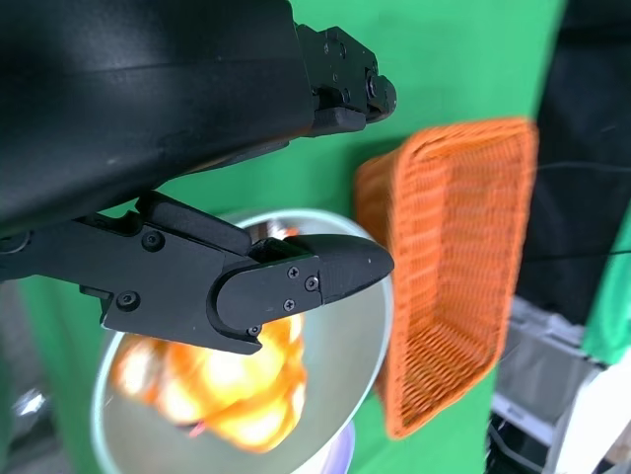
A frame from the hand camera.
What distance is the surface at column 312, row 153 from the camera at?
Approx. 327 mm.
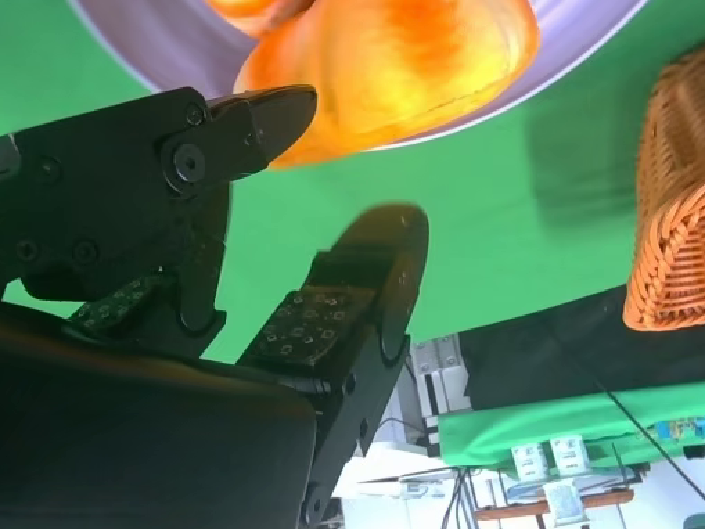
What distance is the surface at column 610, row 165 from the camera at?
Approx. 324 mm.
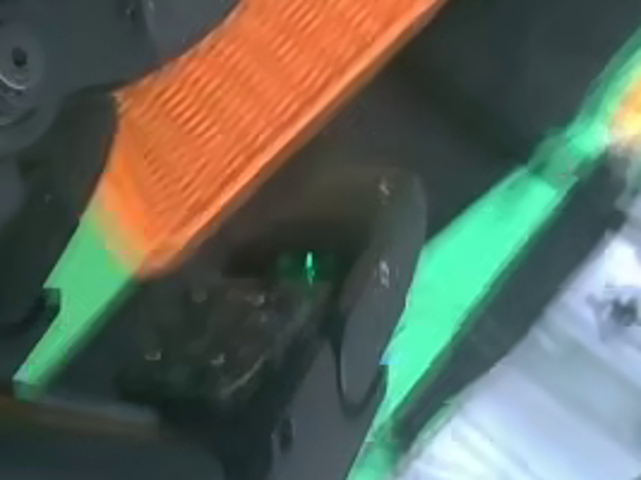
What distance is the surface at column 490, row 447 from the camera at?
Approx. 2005 mm.
